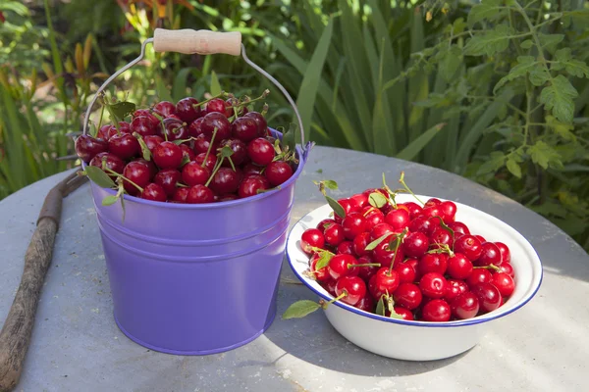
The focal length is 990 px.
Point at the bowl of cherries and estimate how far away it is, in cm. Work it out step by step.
Location: (408, 270)
Edge pixels: (287, 255), (538, 288)
Size in the image = √((538 - 287)² + (288 - 255)²) = 253 px
Actual size ≈ 20.5 cm
Distance = focal length · actual size / size in the image = 990 · 20.5 / 253 = 80.2 cm
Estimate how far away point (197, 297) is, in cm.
78.9
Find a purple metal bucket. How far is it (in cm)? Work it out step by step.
Location: (195, 260)
Edge pixels: (163, 351), (260, 69)
Size in the image = √((260 - 163)² + (351 - 69)²) = 298 px
Actual size ≈ 23.9 cm
Distance = focal length · actual size / size in the image = 990 · 23.9 / 298 = 79.4 cm
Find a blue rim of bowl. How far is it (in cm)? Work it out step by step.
Location: (403, 320)
Edge pixels: (292, 269), (523, 305)
Size in the image = √((523 - 292)² + (305 - 269)²) = 234 px
Actual size ≈ 18.0 cm
Distance = focal length · actual size / size in the image = 990 · 18.0 / 234 = 76.2 cm
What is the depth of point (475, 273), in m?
0.794
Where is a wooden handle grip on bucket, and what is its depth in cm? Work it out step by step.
Location: (197, 41)
Edge pixels: (153, 39), (240, 43)
Size in the image = √((240 - 153)² + (43 - 39)²) = 87 px
Actual size ≈ 7.2 cm
Distance = focal length · actual size / size in the image = 990 · 7.2 / 87 = 81.9 cm
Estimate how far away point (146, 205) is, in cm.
74.3
